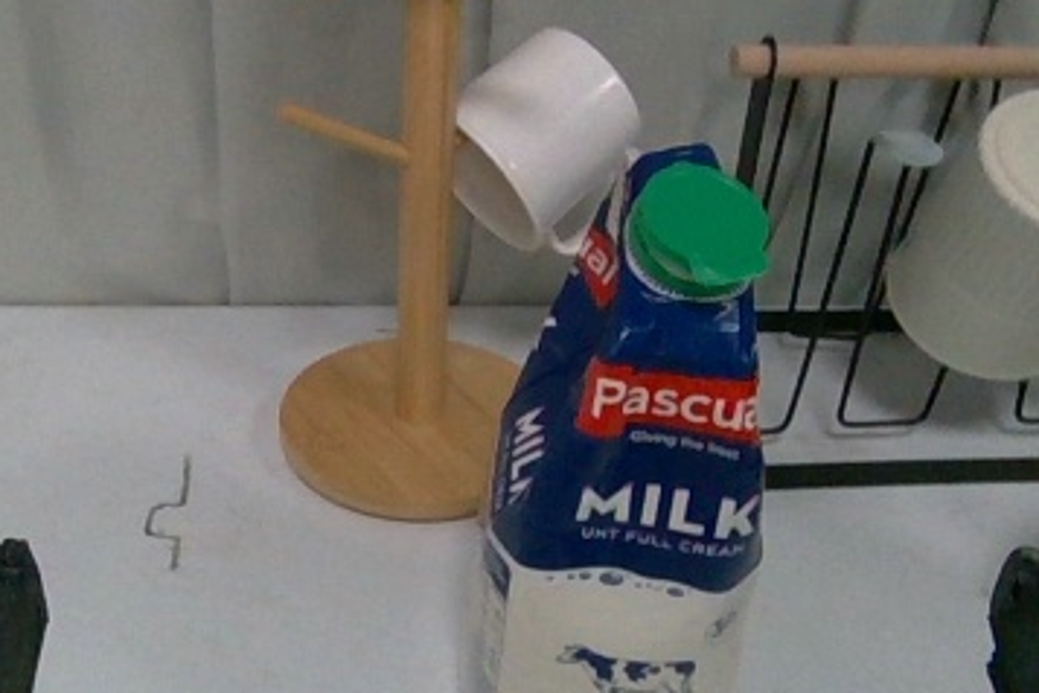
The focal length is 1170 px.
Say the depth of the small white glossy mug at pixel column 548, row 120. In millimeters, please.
It's 463 millimeters away.
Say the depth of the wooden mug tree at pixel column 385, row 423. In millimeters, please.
It's 523 millimeters away.
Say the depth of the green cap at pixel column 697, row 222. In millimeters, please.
It's 265 millimeters away.
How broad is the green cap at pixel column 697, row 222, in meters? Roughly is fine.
It measures about 0.03 meters.
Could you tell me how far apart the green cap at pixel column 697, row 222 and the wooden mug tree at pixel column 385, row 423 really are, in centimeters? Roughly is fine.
That's roughly 28 centimeters.
